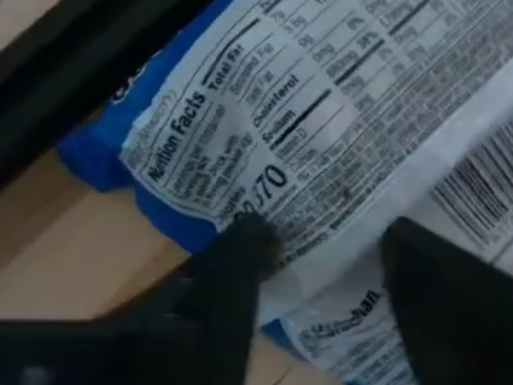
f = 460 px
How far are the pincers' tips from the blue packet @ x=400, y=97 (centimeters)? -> Around 3.9cm
